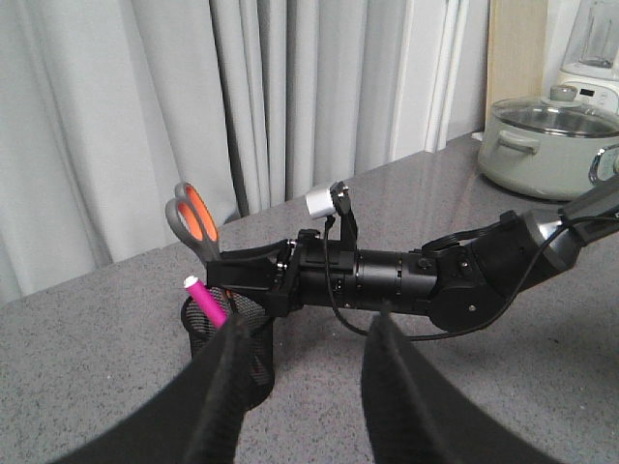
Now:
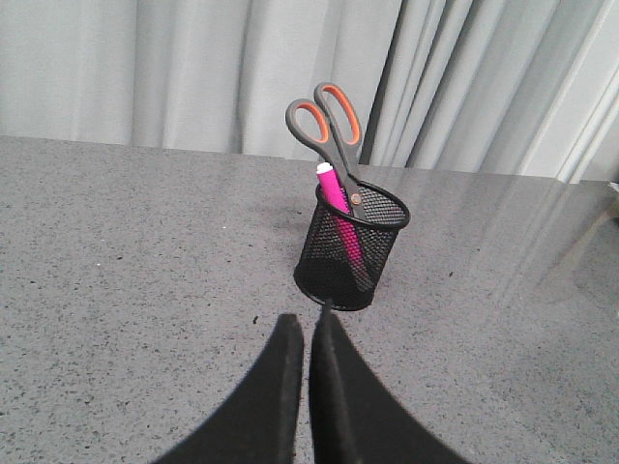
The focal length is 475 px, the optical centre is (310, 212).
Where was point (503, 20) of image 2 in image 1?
[323, 38]
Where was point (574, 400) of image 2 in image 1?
hidden
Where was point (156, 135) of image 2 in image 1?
[10, 287]
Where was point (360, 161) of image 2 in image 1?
[239, 210]
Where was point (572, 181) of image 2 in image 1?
[439, 146]
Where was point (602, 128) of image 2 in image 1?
[448, 93]
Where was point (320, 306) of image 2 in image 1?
hidden
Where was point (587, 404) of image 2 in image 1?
hidden
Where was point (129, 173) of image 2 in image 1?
out of view
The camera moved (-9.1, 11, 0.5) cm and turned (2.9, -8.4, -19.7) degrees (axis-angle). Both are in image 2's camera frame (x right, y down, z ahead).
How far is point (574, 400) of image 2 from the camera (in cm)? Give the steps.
In image 1: hidden, so can't triangulate
Depth by eye ≈ 42.3 cm
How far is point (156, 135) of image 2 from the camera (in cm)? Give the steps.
In image 1: (10, 287)
Lens distortion: small
With the camera's turn undone = (10, 287) rotated by (-2.9, 8.4, 19.7) degrees = (87, 218)
Shift in y = 218 - 135 = 83 px
Pixels from centre = 218 - 212 = 6 px
Depth = (focal length × move down - pixels from centre × move ahead) / shift = (475 × 11 - 6 × 0.5) / 83 = (5225 - 3) / 83 = 5222 / 83 = 62.9 cm
